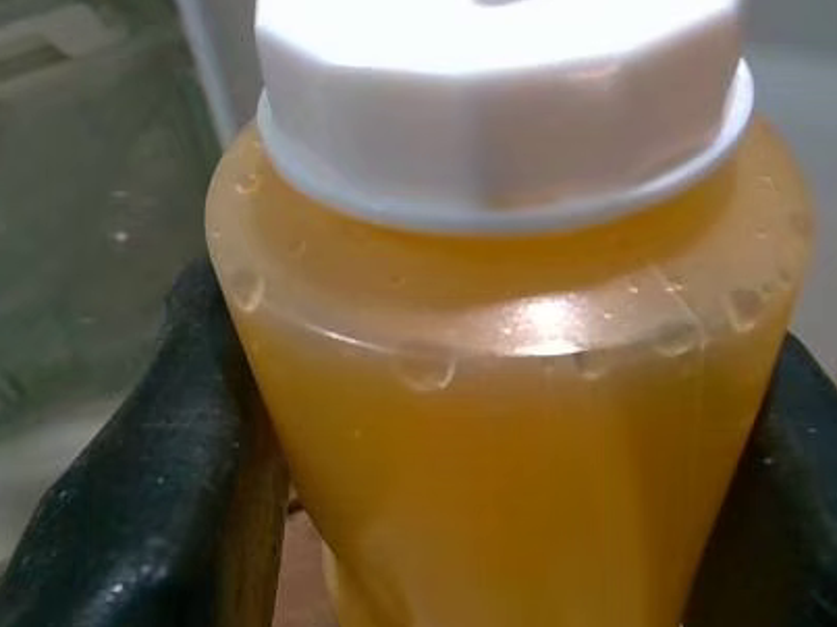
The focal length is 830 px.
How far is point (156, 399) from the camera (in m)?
0.064
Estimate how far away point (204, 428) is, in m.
0.062
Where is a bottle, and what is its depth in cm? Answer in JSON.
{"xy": [509, 221], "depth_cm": 5.6}
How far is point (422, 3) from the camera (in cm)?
5.8
